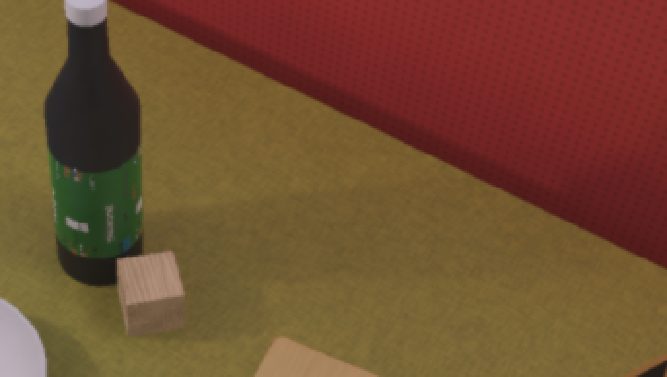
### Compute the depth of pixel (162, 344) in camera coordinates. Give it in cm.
116.1 cm

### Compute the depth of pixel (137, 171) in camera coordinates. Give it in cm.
111.7 cm

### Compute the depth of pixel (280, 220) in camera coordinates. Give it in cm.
126.1 cm

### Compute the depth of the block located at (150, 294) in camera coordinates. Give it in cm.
113.4 cm

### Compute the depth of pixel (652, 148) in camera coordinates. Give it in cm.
128.7 cm

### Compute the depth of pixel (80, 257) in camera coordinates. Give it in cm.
116.6 cm

